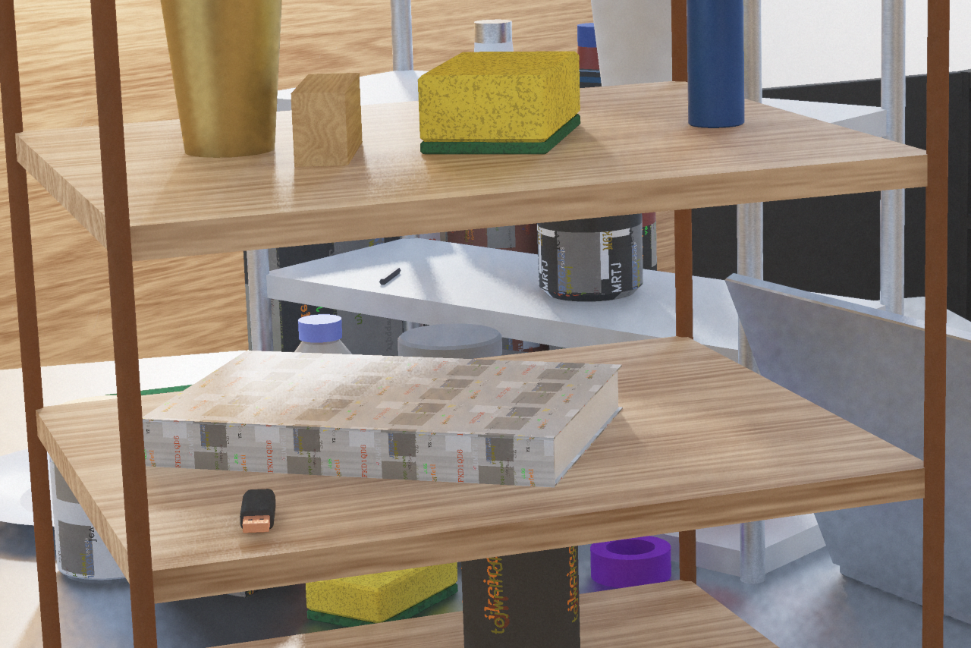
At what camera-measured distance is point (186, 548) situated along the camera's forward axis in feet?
3.717

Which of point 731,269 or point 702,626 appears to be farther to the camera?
point 731,269

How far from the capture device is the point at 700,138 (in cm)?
125.6

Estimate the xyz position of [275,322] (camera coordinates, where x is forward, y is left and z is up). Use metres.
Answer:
(1.970, 0.167, 0.001)

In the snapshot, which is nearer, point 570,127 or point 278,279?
point 570,127

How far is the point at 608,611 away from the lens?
1.492 meters

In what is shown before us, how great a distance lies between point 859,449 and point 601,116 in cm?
23.3

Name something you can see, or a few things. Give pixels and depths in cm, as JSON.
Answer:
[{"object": "plug", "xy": [258, 511], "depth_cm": 115.3}, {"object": "sponge", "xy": [380, 595], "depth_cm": 150.5}]

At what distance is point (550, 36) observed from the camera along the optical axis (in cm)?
515.3

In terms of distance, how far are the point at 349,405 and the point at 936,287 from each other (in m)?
0.304

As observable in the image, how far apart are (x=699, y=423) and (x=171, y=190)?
32.5cm

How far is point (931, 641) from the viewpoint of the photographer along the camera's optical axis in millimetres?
1237

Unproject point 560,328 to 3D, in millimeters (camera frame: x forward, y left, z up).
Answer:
(1653, -50, -3)

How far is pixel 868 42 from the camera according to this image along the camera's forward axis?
204.20 inches

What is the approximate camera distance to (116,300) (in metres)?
1.068

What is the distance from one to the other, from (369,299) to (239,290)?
2935 mm

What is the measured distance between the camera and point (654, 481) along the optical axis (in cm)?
121.2
